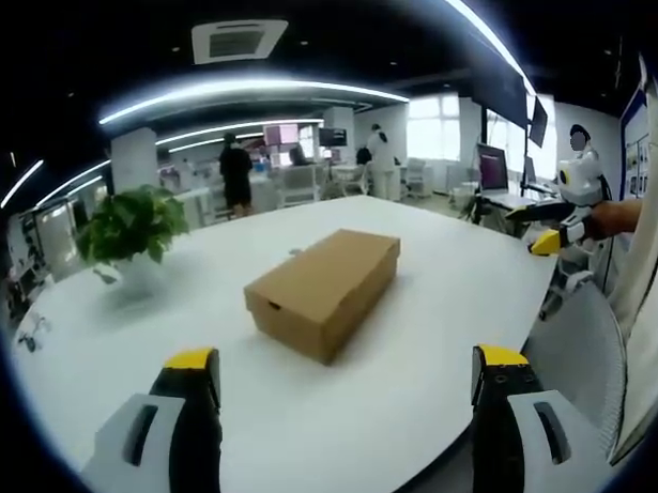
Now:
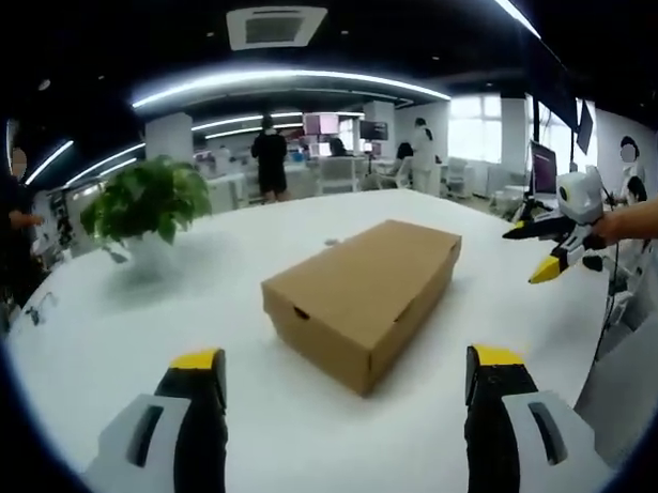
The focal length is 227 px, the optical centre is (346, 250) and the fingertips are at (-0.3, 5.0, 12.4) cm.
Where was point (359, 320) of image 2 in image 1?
[316, 304]
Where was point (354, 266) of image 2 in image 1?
[311, 270]
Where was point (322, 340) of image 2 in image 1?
[291, 324]
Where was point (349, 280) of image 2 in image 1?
[307, 280]
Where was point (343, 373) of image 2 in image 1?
[309, 349]
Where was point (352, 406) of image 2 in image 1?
[318, 374]
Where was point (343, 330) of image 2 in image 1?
[305, 313]
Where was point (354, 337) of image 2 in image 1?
[311, 317]
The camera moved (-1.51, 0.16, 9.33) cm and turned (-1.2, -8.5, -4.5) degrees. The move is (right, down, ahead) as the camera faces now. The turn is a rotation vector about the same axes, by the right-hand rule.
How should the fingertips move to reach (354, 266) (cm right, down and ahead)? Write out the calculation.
Same point in image 1: (311, 270)
Lens distortion: too large to triangulate
Depth ≈ 28.2 cm
Right of the camera = (x - centre x) · depth / focal length = (354 - 346) · 28.2 / 227 = 1.0 cm
Down from the camera = (y - centre y) · depth / focal length = (266 - 250) · 28.2 / 227 = 2.0 cm
From the fingertips = (right, down, depth) - fingertips = (1.0, 2.0, 28.2) - (-0.3, 5.0, 12.4) = (1.3, -3.0, 15.8) cm
Would closing now pinch that exact spot? no
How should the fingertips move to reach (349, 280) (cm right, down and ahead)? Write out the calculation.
Same point in image 1: (307, 280)
Lens distortion: too large to triangulate
Depth ≈ 25.3 cm
Right of the camera = (x - centre x) · depth / focal length = (349 - 346) · 25.3 / 227 = 0.3 cm
Down from the camera = (y - centre y) · depth / focal length = (280 - 250) · 25.3 / 227 = 3.3 cm
From the fingertips = (right, down, depth) - fingertips = (0.3, 3.3, 25.3) - (-0.3, 5.0, 12.4) = (0.6, -1.7, 12.9) cm
Would closing now pinch that exact spot? no
